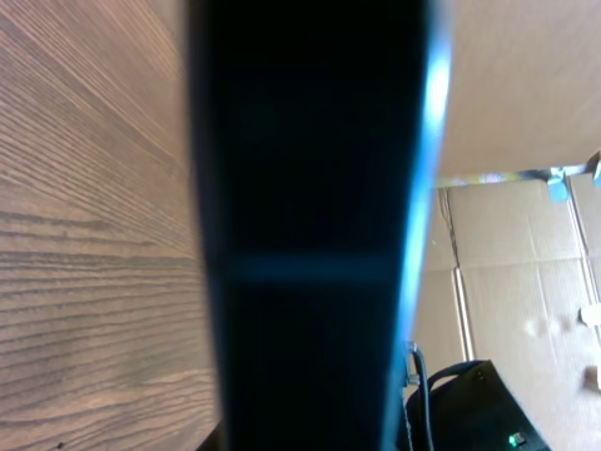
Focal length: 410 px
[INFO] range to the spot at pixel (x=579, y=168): 1.042 m
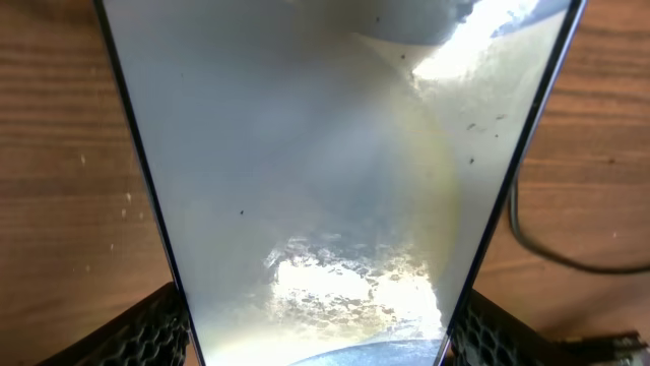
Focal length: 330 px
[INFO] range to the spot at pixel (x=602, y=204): 0.189 m
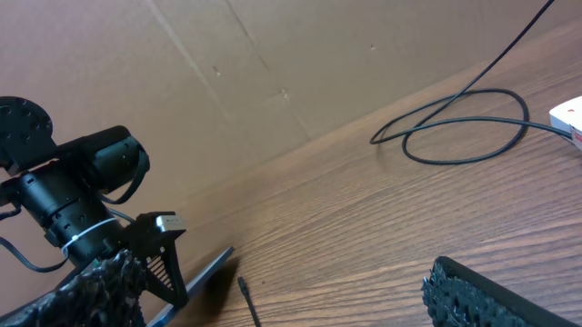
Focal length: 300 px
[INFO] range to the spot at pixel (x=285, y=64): 0.581 m
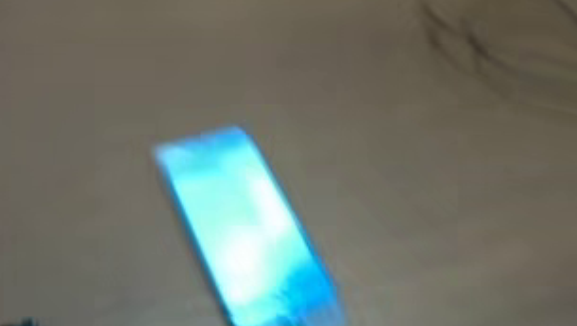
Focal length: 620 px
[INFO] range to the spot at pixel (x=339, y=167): 0.501 m
